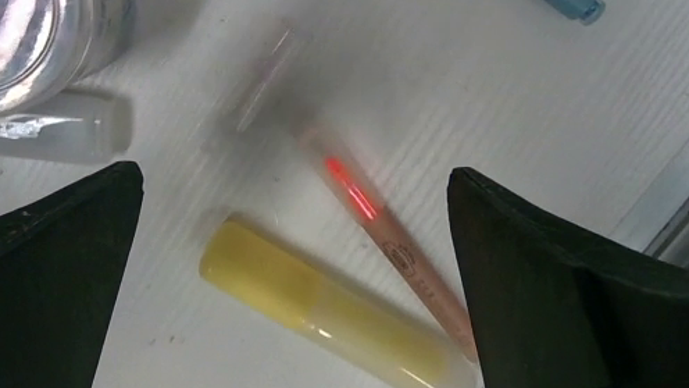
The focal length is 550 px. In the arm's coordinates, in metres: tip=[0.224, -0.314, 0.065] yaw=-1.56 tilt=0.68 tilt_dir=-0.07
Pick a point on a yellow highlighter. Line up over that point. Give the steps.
Yellow highlighter: pixel (331, 321)
Going straight down, the gripper lands at: (287, 138)
Gap right in the picture: about 0.015 m
Gap up in the picture: about -0.064 m
Picture right, in the arm's axes = (cos(yaw), sin(yaw)) = (cos(-1.56), sin(-1.56)) = (0.011, -1.000)
Picture up, in the arm's axes = (-sin(yaw), cos(yaw)) = (1.000, 0.011)
Move = gap right * picture right + gap up * picture up = 0.015 * (0.011, -1.000) + (-0.064) * (1.000, 0.011) = (-0.064, -0.016) m
New position = tip + move = (0.224, -0.314) + (-0.064, -0.016) = (0.160, -0.330) m
Length of the move = sqrt((-0.064)^2 + (-0.016)^2) = 0.066 m
Lined up before the move (within 0.02 m)? 0.066 >= 0.02, so no
